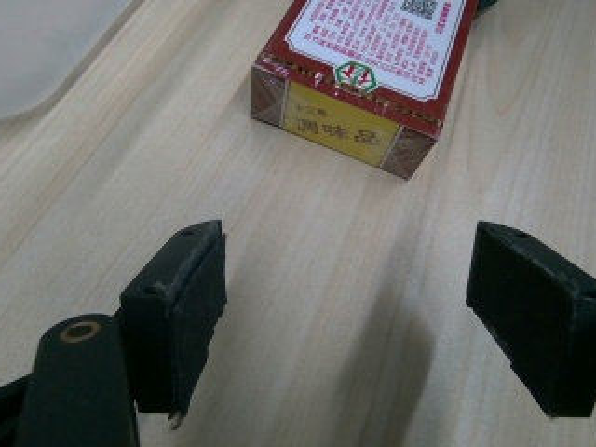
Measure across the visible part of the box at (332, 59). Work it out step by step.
True size: about 5.8 cm
Opposite edges: (269, 42), (449, 92)
Size in the image = sqrt((449 - 269)^2 + (92 - 42)^2) = 187 px
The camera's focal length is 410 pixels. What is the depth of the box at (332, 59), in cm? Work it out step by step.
Distance = focal length * true size / size in the image = 410 * 5.8 / 187 = 12.7 cm
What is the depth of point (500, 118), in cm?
15.8
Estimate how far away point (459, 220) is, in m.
0.137
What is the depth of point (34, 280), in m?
0.109
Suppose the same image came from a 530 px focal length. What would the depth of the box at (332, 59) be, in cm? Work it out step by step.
Distance = focal length * true size / size in the image = 530 * 5.8 / 187 = 16.4 cm
